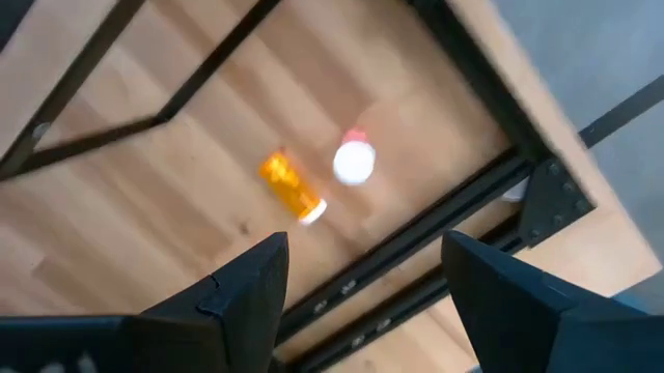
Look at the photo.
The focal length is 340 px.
In gripper-forward terms, how far away is the toppled orange bottle from the tips? No need to be exact.
Answer: 17 centimeters.
What's the left-right separation from the fingertips to the toppled orange bottle? No need to be exact.
Answer: Left: 5 centimeters.
